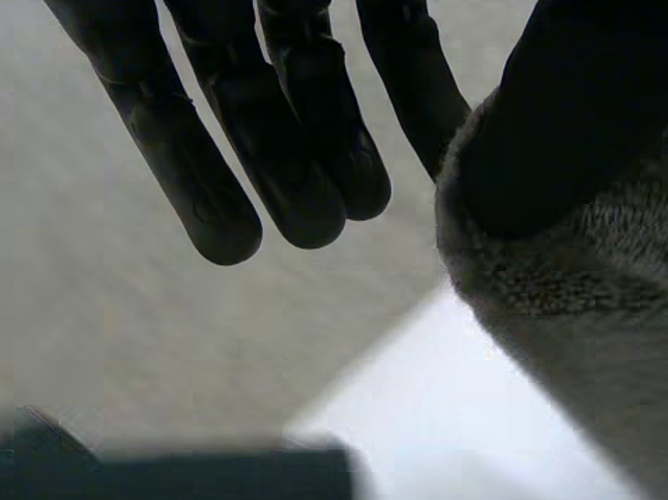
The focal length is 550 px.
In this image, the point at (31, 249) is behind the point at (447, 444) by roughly 17.4 centimeters.
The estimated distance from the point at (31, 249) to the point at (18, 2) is 22.9 centimeters.
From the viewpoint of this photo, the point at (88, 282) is 53.8 centimeters away.
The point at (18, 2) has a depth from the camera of 52.7 centimeters.
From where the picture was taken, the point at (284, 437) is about 57.2 centimeters away.
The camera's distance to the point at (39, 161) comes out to 52.9 centimeters.
